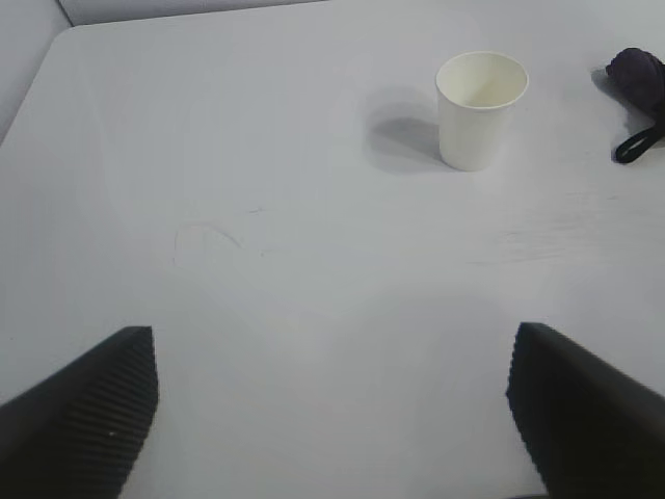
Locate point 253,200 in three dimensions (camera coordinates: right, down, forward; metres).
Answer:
(-0.078, -0.031, 0.483)

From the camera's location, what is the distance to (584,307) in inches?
15.45

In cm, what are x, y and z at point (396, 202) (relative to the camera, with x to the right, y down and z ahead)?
(5.0, -2.9, 46.9)

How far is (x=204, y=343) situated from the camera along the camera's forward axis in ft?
1.310

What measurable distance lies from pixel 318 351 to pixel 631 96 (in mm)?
381

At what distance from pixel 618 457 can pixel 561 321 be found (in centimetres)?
32.8

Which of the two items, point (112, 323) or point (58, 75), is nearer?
point (112, 323)

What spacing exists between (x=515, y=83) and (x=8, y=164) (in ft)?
1.586

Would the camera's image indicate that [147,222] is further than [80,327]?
Yes

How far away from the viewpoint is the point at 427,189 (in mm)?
474

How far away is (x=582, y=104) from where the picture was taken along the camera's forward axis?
0.526 m

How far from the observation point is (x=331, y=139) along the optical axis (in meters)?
0.523

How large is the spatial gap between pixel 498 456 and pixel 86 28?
666 millimetres

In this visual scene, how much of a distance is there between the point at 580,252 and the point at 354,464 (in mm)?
237

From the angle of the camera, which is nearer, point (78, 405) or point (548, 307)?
point (78, 405)

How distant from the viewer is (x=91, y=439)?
0.303ft

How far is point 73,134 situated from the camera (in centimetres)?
55.5

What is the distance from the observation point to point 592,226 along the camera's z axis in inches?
17.19

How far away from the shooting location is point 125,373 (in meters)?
0.104

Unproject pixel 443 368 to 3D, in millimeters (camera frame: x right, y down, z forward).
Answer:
(72, 93, 372)

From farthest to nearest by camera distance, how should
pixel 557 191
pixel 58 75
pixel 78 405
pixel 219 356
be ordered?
1. pixel 58 75
2. pixel 557 191
3. pixel 219 356
4. pixel 78 405

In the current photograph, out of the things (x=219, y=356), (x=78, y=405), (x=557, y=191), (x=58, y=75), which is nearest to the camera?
(x=78, y=405)

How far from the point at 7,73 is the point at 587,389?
670 millimetres
